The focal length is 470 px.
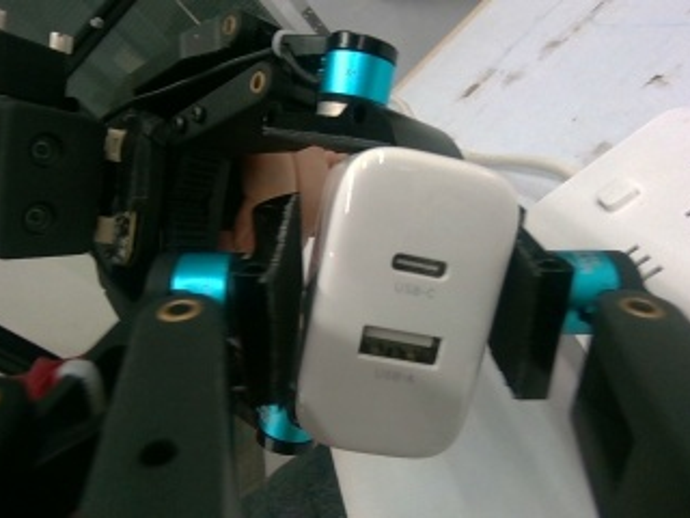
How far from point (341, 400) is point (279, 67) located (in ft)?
0.261

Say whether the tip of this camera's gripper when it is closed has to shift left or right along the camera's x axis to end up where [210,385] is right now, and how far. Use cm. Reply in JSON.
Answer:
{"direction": "left", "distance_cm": 2.6}

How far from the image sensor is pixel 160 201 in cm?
14.6

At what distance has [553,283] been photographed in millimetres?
80

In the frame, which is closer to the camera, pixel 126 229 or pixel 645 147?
pixel 126 229

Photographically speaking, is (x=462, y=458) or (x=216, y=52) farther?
(x=462, y=458)

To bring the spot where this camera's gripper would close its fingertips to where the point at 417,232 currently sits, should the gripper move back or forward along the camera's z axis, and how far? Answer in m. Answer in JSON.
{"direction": "back", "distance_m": 0.023}

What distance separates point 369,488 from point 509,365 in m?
0.152

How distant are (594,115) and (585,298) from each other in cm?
22.9

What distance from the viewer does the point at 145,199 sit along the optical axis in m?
0.142

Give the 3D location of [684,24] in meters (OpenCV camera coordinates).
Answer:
(0.194, -0.134, 0.264)

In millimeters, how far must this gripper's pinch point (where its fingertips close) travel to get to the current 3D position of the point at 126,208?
87

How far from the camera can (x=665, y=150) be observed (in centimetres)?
17.9

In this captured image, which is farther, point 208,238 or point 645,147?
point 645,147

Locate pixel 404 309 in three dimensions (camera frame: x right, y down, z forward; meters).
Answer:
(0.011, 0.009, 0.083)

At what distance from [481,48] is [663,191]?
1.071 feet

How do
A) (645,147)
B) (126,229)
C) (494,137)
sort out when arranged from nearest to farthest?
(126,229), (645,147), (494,137)

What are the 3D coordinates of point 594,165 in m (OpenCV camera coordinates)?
(0.107, -0.041, 0.201)

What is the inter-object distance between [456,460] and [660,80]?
0.224 metres

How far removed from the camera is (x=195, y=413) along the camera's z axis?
0.174 feet

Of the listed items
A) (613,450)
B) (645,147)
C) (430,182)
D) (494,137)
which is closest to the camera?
(613,450)

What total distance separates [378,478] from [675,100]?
0.236 metres

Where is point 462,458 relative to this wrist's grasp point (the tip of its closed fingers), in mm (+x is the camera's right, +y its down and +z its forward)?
(39, 76, 80)

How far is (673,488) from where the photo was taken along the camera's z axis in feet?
0.163

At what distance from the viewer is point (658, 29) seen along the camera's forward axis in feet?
0.911

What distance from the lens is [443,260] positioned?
0.089 meters

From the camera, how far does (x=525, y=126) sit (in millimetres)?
310
